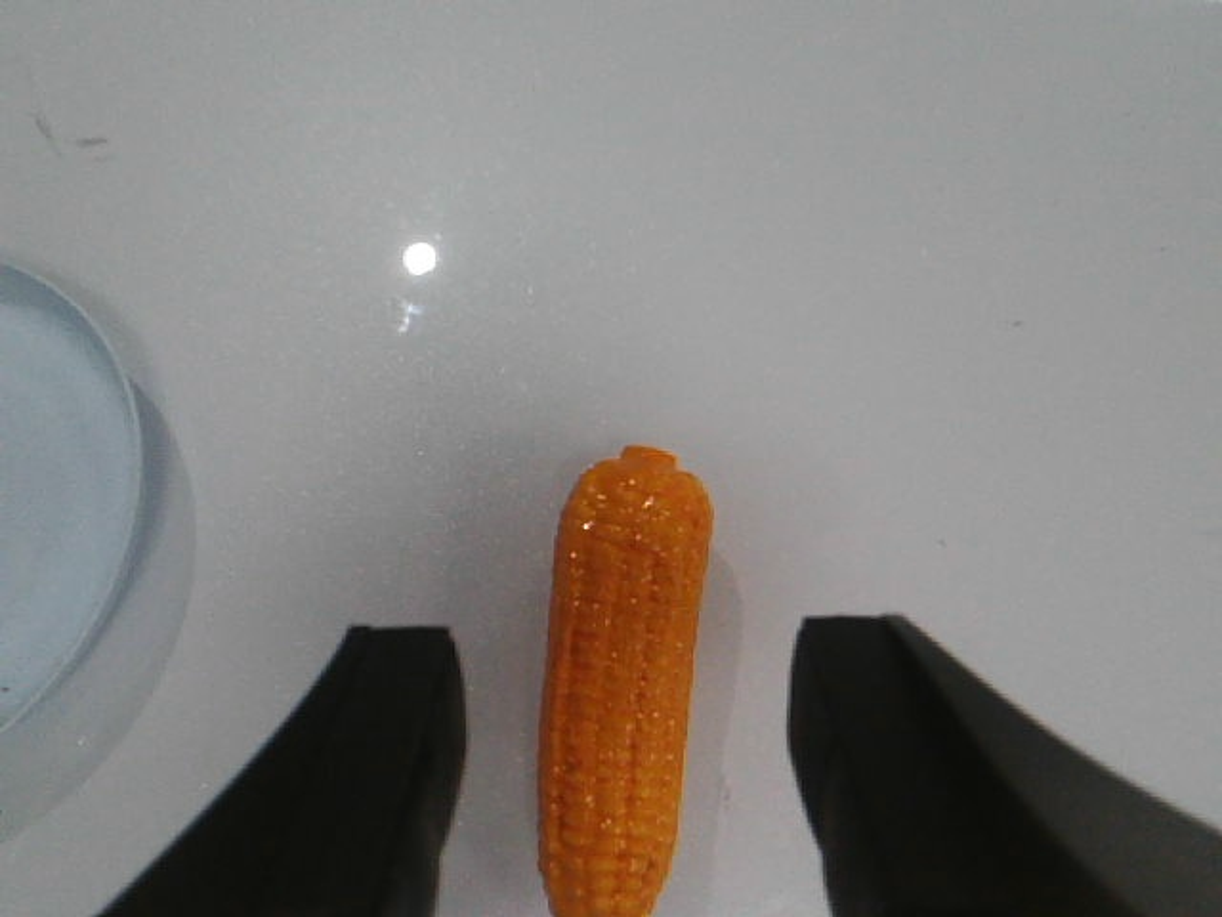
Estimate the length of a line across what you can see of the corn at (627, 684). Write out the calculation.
Real size ≈ 4.1 cm
Endpoints: (544, 675), (692, 691)
Size in pixels = sqrt((692 - 544)^2 + (691 - 675)^2) = 149 px
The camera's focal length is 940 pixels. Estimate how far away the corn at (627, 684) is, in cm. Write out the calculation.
Depth = focal length * real size / size in pixels = 940 * 4.1 / 149 = 25.9 cm
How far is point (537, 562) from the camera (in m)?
0.30
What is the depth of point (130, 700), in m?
0.29
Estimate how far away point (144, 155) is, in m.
0.35
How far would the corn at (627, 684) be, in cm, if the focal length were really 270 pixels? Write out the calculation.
Depth = focal length * real size / size in pixels = 270 * 4.1 / 149 = 7.4 cm
